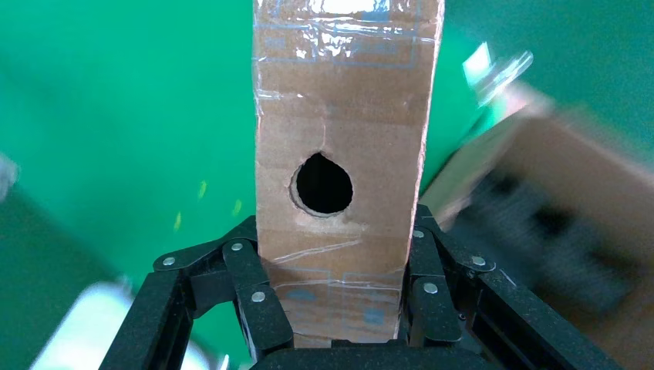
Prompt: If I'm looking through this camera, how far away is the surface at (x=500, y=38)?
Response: Estimated at 46.0 centimetres.

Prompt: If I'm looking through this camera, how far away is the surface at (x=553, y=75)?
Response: Estimated at 45.5 centimetres.

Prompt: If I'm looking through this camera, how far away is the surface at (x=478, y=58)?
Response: Estimated at 46.4 centimetres.

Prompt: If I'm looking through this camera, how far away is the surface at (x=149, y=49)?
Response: Estimated at 50.8 centimetres.

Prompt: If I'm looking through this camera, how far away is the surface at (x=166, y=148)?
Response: Estimated at 50.6 centimetres.

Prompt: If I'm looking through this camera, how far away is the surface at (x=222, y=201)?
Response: Estimated at 50.0 centimetres.

